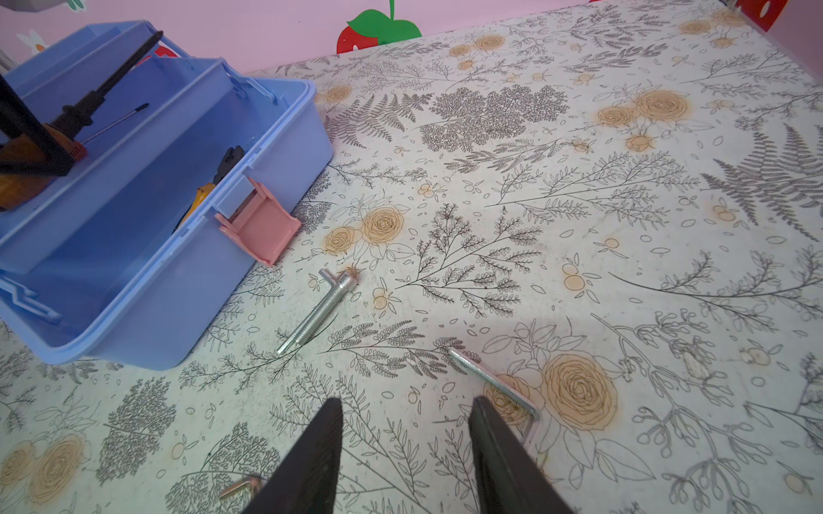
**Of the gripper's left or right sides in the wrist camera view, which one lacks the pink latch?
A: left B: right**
B

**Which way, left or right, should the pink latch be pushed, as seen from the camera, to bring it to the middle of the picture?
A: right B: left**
A

